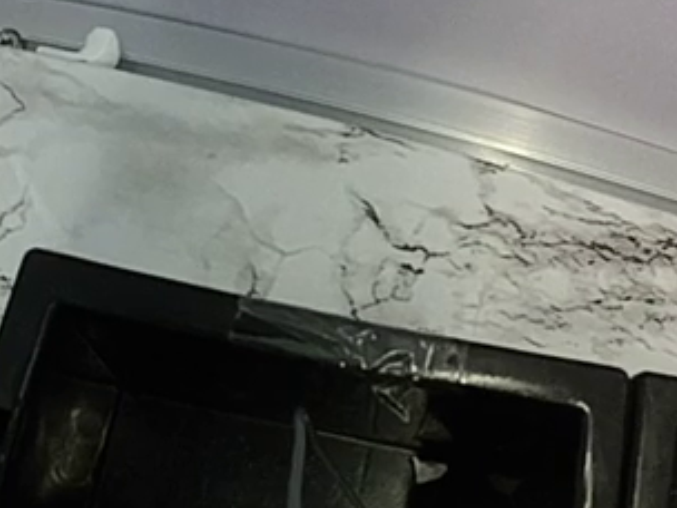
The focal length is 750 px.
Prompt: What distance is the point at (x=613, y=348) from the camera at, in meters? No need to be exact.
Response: About 0.23 m

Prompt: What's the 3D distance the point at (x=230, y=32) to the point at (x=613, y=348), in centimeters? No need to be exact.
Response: About 18 cm

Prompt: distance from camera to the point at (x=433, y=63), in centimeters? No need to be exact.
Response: About 26 cm

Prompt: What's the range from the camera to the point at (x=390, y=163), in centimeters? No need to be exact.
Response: About 24 cm

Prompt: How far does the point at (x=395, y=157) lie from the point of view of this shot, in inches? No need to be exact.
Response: About 10 in

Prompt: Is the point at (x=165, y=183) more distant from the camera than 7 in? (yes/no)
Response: Yes

